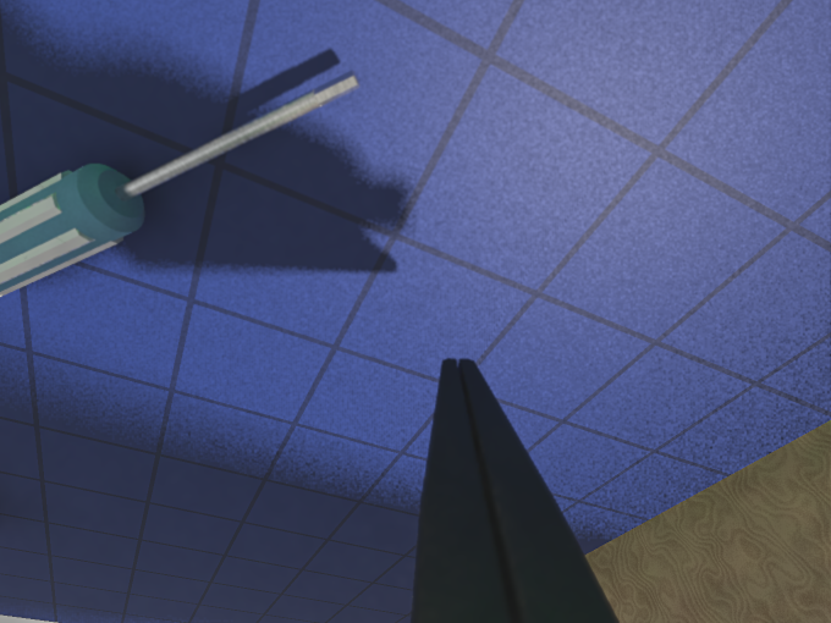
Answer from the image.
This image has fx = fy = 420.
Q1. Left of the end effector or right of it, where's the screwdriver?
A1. left

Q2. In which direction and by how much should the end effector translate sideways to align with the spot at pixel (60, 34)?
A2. 0.094 m left

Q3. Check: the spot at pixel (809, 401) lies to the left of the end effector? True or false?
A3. false

